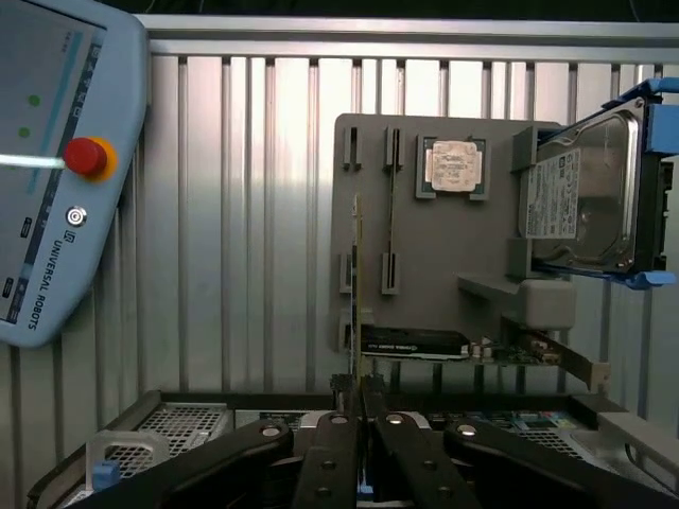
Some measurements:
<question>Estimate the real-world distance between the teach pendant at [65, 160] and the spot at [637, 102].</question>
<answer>39.4 centimeters</answer>
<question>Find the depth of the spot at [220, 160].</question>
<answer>38.3 centimeters</answer>
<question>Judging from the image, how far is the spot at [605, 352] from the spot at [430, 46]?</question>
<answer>33.3 centimeters</answer>
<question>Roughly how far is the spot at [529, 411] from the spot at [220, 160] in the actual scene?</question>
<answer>36.1 centimeters</answer>
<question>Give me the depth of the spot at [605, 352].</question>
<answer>39.5 centimeters</answer>
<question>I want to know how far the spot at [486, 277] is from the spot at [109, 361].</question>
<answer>35.7 centimeters</answer>
